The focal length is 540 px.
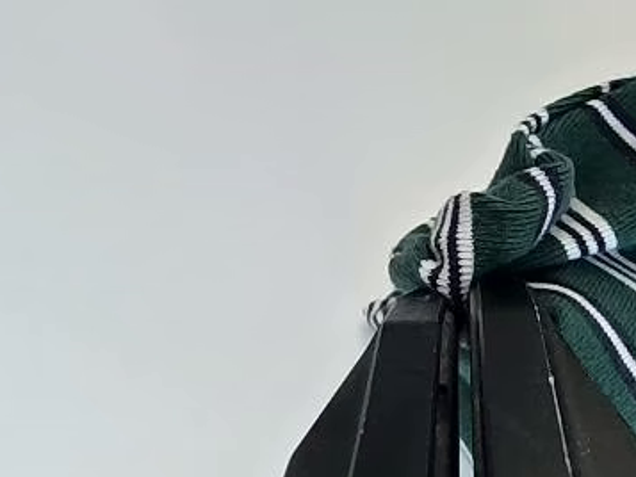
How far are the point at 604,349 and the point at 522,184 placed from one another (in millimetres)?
37

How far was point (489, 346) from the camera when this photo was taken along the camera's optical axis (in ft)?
0.22

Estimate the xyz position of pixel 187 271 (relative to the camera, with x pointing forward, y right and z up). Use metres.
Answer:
(0.185, -0.041, -0.011)

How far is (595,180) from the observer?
9.9 centimetres

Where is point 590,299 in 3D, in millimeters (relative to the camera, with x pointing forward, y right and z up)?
(98, 53, -12)

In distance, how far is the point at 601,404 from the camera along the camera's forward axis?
0.06 metres

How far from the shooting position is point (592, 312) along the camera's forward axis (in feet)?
0.31

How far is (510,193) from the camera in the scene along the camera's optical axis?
0.283 feet

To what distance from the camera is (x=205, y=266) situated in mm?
186

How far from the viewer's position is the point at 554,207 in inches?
3.47

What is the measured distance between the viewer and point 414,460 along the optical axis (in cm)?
5.6

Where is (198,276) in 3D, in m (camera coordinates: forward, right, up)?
(0.184, -0.037, -0.013)

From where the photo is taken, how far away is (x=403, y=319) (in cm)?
7.5

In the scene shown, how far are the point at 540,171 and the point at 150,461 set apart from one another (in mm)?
124
